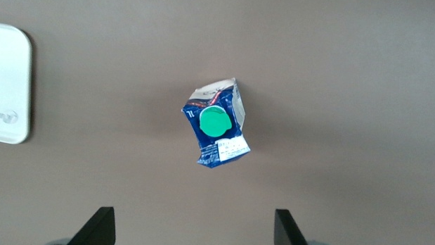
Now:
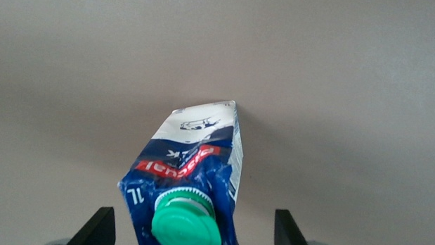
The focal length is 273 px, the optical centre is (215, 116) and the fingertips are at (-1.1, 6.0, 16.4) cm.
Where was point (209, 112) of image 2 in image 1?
[219, 85]
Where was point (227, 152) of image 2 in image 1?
[230, 93]
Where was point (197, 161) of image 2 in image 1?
[216, 97]
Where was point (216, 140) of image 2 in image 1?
[224, 89]
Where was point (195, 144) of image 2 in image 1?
[214, 95]
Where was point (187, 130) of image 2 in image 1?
[208, 94]
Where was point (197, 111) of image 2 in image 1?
[211, 86]
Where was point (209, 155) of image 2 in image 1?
[222, 92]
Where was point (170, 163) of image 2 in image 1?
[203, 102]
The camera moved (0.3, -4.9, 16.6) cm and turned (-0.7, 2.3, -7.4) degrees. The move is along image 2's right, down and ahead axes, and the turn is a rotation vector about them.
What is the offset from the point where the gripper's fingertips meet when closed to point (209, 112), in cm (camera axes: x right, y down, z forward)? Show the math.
In image 1: (219, 85)
Lens distortion: small
Without the rotation = (219, 85) rotated by (0.7, -2.3, 7.4) degrees = (212, 82)
Parallax in y = 82 − 112 = -30 px
Pixels from centre = 82 − 116 = -34 px
Depth = (focal length × move down − pixels from centre × move ahead) ÷ parallax = (273 × (-4.9) − (-34) × 16.6) ÷ (-30) = (-1337.7 − (-564.4)) ÷ (-30) = -773.3 ÷ (-30) = 25.8 cm
Right of the camera = (x − centre x) × depth ÷ focal length = (209 − 215) × 25.8 ÷ 273 = -0.6 cm
Down from the camera = (y − centre y) × depth ÷ focal length = (112 − 116) × 25.8 ÷ 273 = -0.4 cm
Offset = (right, down, depth) − fingertips = (-0.6, -0.4, 25.8) − (-1.1, 6.0, 16.4) = (0.5, -6.4, 9.4) cm
Would the fingertips close on that exact spot? no
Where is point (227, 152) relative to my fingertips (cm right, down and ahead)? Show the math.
In image 1: (230, 93)
Lens distortion: small
Without the rotation = (230, 93) rotated by (0.7, -2.3, 7.4) degrees = (222, 91)
Parallax in y = 91 − 152 = -61 px
Pixels from centre = 91 − 116 = -25 px
Depth = (focal length × move down − pixels from centre × move ahead) ÷ parallax = (273 × (-4.9) − (-25) × 16.6) ÷ (-61) = (-1337.7 − (-415)) ÷ (-61) = -922.7 ÷ (-61) = 15.1 cm
Right of the camera = (x − centre x) × depth ÷ focal length = (227 − 215) × 15.1 ÷ 273 = 0.7 cm
Down from the camera = (y − centre y) × depth ÷ focal length = (152 − 116) × 15.1 ÷ 273 = 2.0 cm
Offset = (right, down, depth) − fingertips = (0.7, 2.0, 15.1) − (-1.1, 6.0, 16.4) = (1.8, -4.0, -1.3) cm
Would the fingertips close on that exact spot? no
